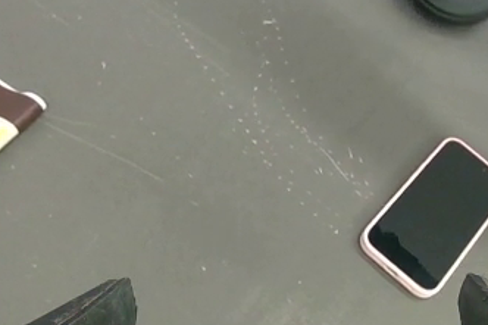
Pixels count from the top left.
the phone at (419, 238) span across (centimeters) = 8
